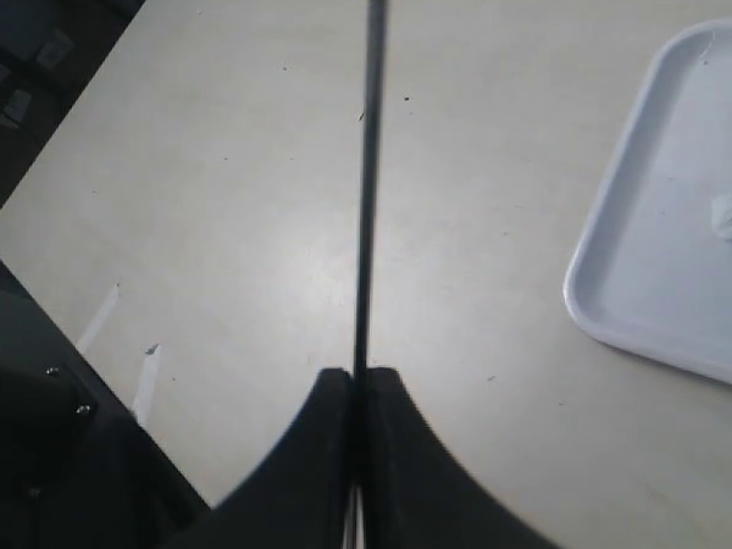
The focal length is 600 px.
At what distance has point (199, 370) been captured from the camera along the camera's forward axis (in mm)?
462

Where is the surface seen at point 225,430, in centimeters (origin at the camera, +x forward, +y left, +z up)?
(42.2, 9.8, -10.8)

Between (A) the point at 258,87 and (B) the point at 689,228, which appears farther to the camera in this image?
(A) the point at 258,87

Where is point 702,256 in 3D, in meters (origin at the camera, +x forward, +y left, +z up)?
(0.295, -0.163, 0.009)

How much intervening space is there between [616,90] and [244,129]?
34.1cm

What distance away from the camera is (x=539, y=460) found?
0.299 m

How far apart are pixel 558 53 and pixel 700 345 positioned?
21.8 cm

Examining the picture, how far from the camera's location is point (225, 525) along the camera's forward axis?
67mm

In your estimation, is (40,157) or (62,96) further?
(62,96)

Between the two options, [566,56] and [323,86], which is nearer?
[566,56]

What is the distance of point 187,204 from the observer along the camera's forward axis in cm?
57.1

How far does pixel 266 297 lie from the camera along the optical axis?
1.490 feet

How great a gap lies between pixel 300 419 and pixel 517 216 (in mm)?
293

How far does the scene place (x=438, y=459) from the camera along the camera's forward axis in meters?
0.084

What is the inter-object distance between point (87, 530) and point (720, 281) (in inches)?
17.70

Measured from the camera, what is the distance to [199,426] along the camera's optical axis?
436mm

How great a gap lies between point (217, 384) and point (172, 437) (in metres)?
0.051

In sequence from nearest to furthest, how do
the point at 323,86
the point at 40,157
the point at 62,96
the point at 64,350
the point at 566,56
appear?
the point at 566,56 < the point at 323,86 < the point at 64,350 < the point at 40,157 < the point at 62,96

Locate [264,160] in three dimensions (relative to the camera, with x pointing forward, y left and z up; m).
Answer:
(0.532, 0.091, 0.102)

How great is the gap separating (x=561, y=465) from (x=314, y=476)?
9.62 inches

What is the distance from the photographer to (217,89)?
63.5cm

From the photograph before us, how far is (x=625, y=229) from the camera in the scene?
0.323m

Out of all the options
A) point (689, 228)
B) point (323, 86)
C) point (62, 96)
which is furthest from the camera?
point (62, 96)
